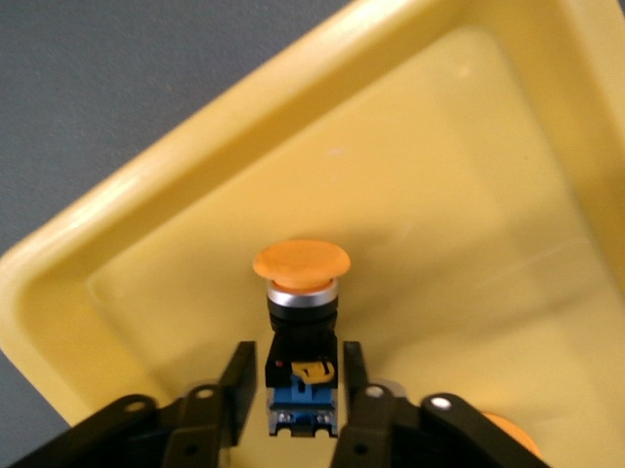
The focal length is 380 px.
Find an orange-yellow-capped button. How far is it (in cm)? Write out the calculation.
Location: (303, 265)
Endpoints: (253, 266), (350, 266)
Size in the image = 350 - 253 = 97 px
Physical size ≈ 3.7 cm
Depth = focal length · physical size / size in the image = 380 · 3.7 / 97 = 14.5 cm
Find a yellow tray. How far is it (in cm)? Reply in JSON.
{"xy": [437, 136], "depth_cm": 15.6}
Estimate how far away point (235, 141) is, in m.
0.138
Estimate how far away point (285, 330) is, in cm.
14.2
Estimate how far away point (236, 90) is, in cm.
12.8
